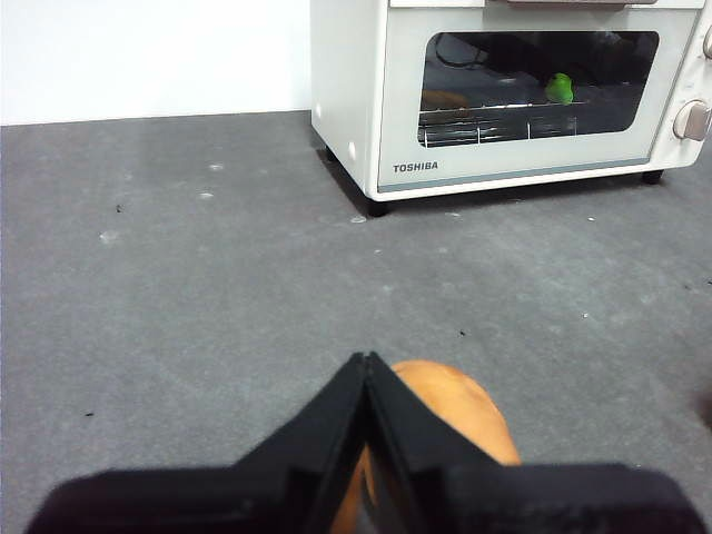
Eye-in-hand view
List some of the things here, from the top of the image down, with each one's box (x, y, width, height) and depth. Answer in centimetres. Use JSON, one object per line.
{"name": "white toaster oven", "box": [312, 0, 400, 201], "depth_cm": 40.0}
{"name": "green toy vegetable", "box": [545, 72, 29, 34], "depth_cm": 44.6}

